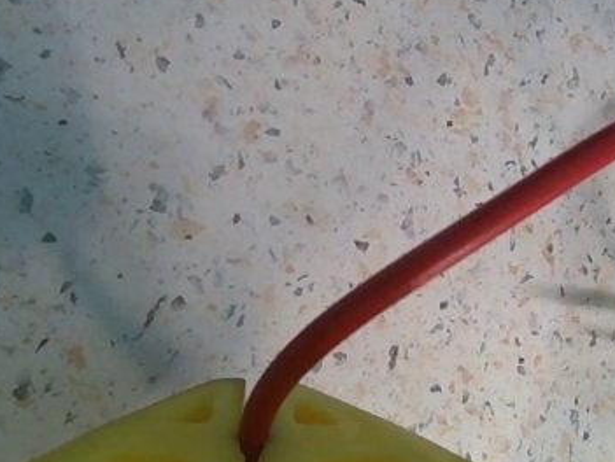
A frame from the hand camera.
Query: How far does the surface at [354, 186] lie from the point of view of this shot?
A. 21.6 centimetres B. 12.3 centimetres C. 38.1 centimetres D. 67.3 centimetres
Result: B
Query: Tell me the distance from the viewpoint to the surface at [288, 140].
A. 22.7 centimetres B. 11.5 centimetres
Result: B
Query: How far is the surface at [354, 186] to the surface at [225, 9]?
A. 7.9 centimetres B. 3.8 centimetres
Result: B
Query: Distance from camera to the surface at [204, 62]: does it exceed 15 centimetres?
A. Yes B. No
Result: B
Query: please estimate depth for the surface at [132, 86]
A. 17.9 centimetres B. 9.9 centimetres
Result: B
